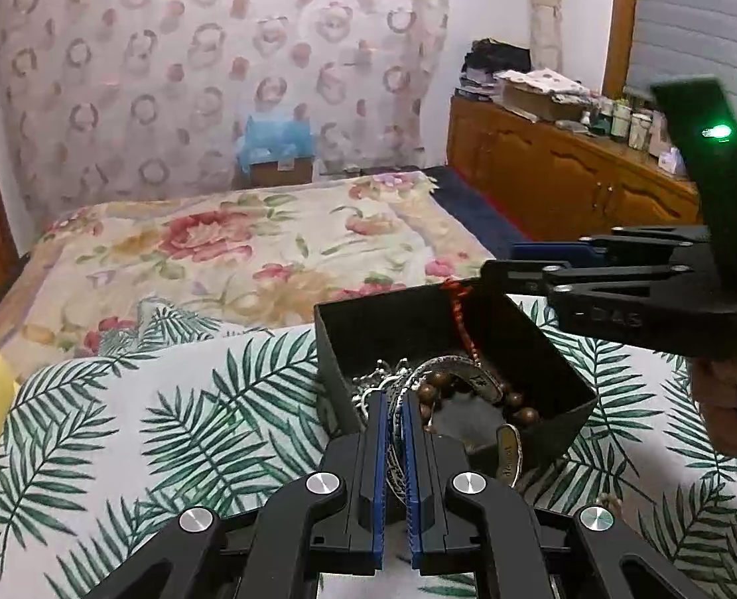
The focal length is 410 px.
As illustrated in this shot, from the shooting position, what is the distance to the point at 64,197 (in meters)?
1.593

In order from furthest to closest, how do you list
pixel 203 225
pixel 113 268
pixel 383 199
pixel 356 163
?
pixel 356 163 > pixel 383 199 > pixel 203 225 > pixel 113 268

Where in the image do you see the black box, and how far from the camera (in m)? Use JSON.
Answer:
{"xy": [562, 418], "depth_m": 0.184}

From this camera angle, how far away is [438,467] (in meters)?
0.086

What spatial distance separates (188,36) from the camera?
1453mm

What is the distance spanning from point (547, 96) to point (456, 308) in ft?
5.224

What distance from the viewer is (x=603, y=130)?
149.3 centimetres

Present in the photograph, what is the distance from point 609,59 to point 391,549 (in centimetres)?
210.1

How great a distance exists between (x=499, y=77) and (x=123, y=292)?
71.05 inches

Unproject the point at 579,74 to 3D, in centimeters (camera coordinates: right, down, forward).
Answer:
(105.1, -115.2, 164.2)

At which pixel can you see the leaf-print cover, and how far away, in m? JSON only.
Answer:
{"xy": [164, 434], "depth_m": 0.228}

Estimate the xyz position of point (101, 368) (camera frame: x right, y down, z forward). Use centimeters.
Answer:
(-20.8, 5.2, 26.4)

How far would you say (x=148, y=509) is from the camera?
0.186m

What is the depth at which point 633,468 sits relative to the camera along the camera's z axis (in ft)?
0.692

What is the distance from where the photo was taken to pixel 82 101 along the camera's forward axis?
1396 millimetres

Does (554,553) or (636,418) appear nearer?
(554,553)

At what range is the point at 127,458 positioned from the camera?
0.211 meters

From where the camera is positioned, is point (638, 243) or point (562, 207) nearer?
point (638, 243)

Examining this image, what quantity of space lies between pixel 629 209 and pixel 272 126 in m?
1.616
